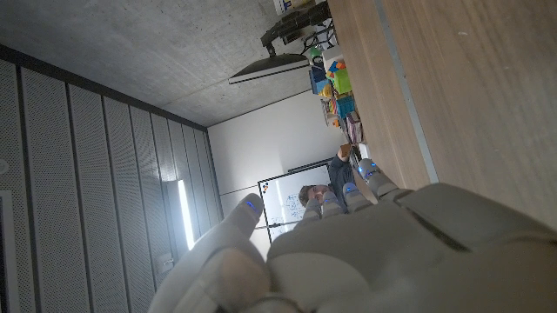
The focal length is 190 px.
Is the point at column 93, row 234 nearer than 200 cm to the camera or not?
Yes.
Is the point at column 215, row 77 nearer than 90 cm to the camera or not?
No.
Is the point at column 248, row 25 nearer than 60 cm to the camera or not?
No.
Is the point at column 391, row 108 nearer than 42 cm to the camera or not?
Yes.
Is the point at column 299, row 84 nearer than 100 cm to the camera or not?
No.
